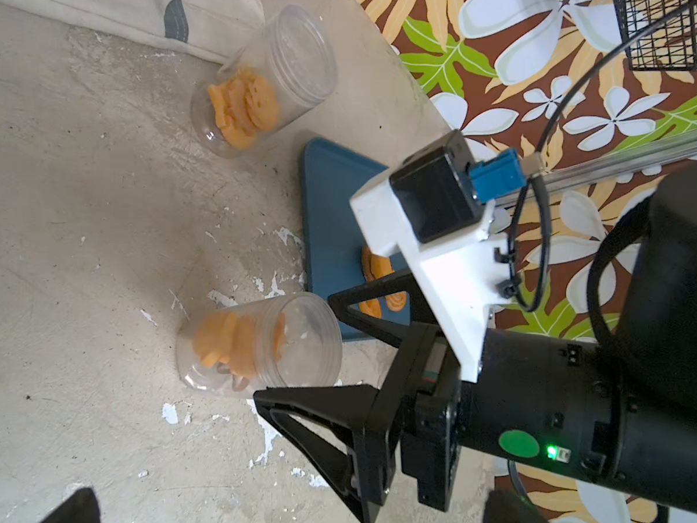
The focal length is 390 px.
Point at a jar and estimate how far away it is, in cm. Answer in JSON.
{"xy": [278, 79], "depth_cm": 27.3}
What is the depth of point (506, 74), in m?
0.662
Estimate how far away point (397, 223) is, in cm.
15.8
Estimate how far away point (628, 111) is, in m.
0.690
